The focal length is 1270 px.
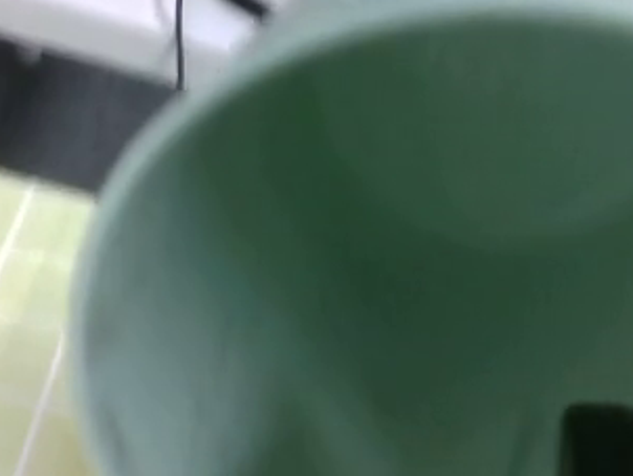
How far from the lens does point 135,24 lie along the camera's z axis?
0.747 meters

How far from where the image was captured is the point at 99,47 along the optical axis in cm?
75.3

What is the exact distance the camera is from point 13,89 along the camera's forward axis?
5.065 feet

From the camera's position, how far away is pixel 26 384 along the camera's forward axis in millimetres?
525

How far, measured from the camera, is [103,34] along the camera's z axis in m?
0.750

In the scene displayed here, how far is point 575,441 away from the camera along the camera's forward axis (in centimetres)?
10.4

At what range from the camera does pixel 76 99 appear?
5.121ft

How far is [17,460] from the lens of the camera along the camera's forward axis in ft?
1.621

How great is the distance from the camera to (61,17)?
0.749 m
